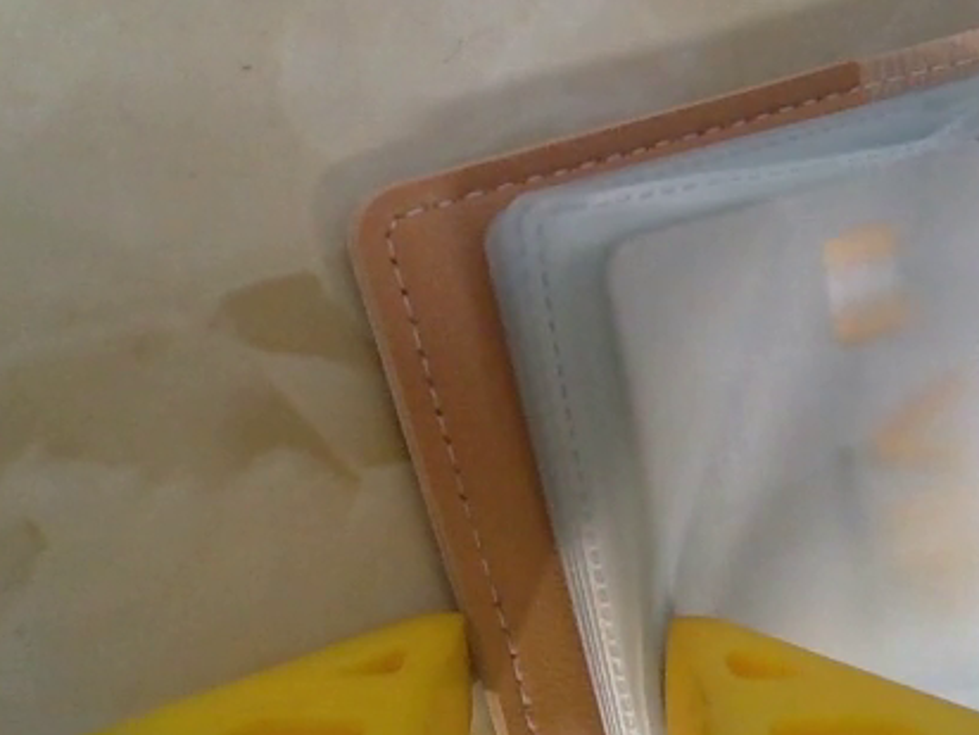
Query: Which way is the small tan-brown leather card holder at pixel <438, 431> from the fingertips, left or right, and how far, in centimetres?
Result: left 1.2 cm
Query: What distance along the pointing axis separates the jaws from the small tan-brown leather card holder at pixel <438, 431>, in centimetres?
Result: 0.7 cm
